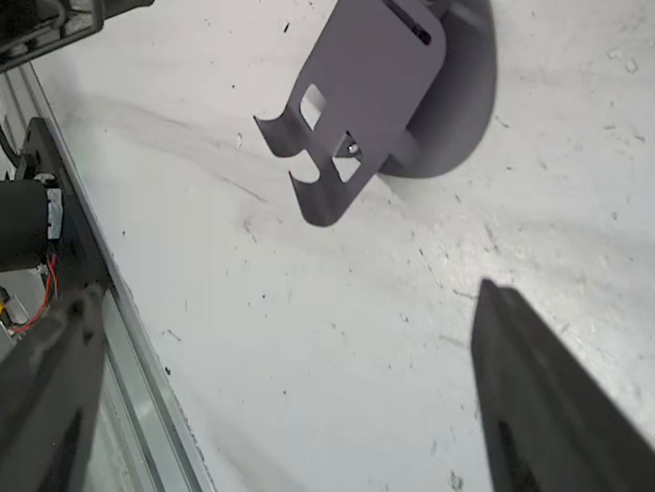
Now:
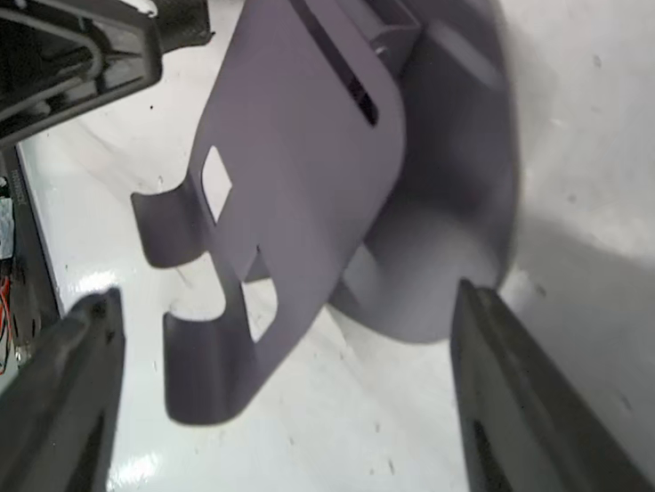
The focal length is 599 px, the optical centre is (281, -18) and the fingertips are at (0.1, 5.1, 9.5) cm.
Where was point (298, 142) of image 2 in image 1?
[377, 64]
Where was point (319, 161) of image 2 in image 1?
[389, 73]
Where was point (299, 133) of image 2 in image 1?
[378, 59]
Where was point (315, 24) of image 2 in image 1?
[390, 1]
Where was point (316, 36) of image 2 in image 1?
[390, 6]
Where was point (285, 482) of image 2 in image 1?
[343, 299]
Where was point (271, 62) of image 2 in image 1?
[360, 25]
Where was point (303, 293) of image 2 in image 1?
[377, 149]
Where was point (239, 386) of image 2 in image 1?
[336, 207]
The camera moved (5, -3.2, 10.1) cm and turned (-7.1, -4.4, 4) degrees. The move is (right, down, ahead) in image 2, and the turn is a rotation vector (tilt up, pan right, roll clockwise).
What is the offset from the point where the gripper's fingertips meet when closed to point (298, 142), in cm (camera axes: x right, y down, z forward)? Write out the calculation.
Same point in image 1: (377, 64)
Lens distortion: small
Without the rotation = (377, 64) rotated by (7.1, 4.4, -4) degrees = (427, -19)
Parallax in y = -19 - 142 = -161 px
Pixels from centre = -19 - (-18) = -1 px
Depth = (focal length * move down - pixels from centre * move ahead) / parallax = (599 * (-3.2) - (-1) * 10.1) / (-161) = (-1916.8 - (-10.1)) / (-161) = -1906.7 / (-161) = 11.8 cm
Right of the camera: about 0.3 cm
Down from the camera: about 3.0 cm
Offset = (right, down, depth) - fingertips = (0.3, 3.0, 11.8) - (0.1, 5.1, 9.5) = (0.2, -2.1, 2.3) cm
Between the fingers? no
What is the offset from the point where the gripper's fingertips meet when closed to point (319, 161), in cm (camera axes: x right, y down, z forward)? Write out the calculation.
Same point in image 1: (389, 73)
Lens distortion: small
Without the rotation = (389, 73) rotated by (7.1, 4.4, -4) degrees = (439, -10)
Parallax in y = -10 - 161 = -171 px
Pixels from centre = -10 - (-18) = 8 px
Depth = (focal length * move down - pixels from centre * move ahead) / parallax = (599 * (-3.2) - 8 * 10.1) / (-171) = (-1916.8 - 80.8) / (-171) = -1997.6 / (-171) = 11.7 cm
Right of the camera: about 0.7 cm
Down from the camera: about 3.3 cm
Offset = (right, down, depth) - fingertips = (0.7, 3.3, 11.7) - (0.1, 5.1, 9.5) = (0.6, -1.8, 2.2) cm
Between the fingers? no
